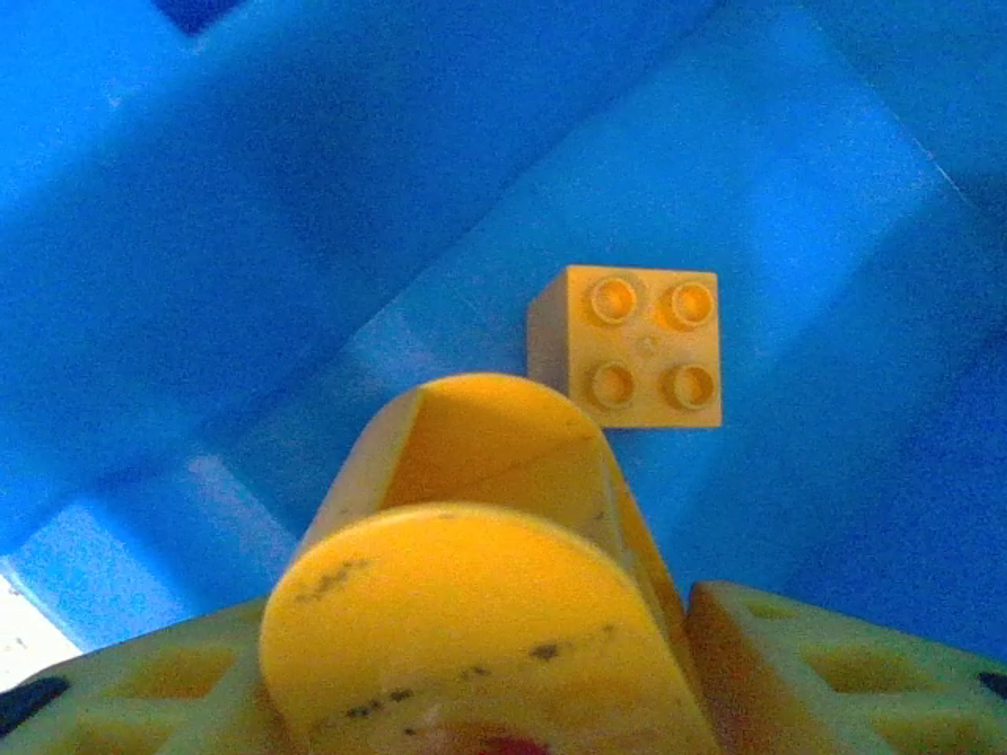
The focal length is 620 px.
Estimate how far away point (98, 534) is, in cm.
8.8
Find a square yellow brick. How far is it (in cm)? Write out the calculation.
Pixel: (623, 338)
Opposite edges: (624, 268), (624, 427)
Apparent size = 427 - 268 = 159 px
True size ≈ 3.1 cm
Depth = focal length · true size / apparent size = 620 · 3.1 / 159 = 12.1 cm
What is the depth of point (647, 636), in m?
0.057
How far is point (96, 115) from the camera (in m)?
0.041
